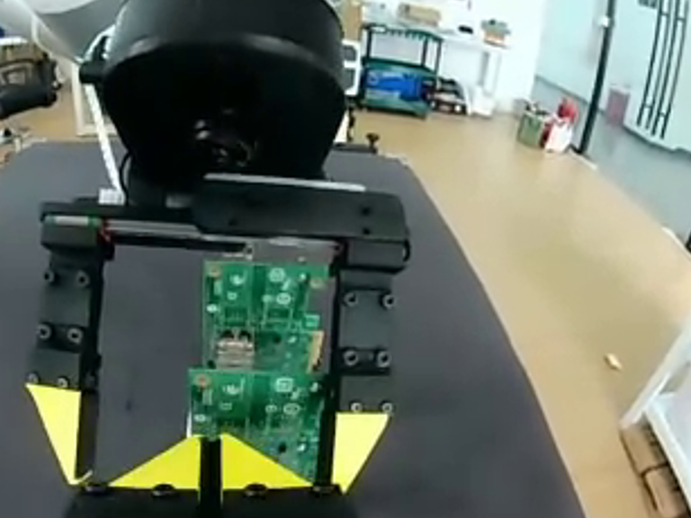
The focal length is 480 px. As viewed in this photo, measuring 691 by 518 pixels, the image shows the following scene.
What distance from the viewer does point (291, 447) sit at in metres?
0.211

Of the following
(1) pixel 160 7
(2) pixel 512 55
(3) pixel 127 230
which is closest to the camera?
(1) pixel 160 7

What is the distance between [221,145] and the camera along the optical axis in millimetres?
123

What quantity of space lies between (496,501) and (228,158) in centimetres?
30.2

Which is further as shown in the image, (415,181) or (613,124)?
(613,124)

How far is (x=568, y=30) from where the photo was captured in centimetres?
381.3

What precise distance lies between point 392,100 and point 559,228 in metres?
1.834

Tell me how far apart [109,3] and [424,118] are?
3805mm

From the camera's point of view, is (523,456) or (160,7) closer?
(160,7)

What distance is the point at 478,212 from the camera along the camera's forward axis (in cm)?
242.7

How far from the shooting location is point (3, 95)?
177.7 cm

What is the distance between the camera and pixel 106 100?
0.110 meters

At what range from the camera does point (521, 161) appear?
10.773 feet

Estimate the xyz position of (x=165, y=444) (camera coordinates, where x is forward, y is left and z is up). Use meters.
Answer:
(0.295, 0.120, -0.130)

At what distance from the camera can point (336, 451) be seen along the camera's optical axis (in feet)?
0.504

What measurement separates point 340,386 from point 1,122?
12.593 feet

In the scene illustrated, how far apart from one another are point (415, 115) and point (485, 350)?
11.815ft

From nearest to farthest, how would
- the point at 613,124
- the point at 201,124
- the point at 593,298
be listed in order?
the point at 201,124 → the point at 593,298 → the point at 613,124

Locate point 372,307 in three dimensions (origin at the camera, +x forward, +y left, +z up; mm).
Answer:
(171, -10, -17)

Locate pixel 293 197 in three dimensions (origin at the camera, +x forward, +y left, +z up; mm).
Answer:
(164, 18, 22)

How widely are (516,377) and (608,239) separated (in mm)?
2508

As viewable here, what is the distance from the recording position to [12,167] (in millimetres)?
614

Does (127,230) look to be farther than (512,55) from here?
No
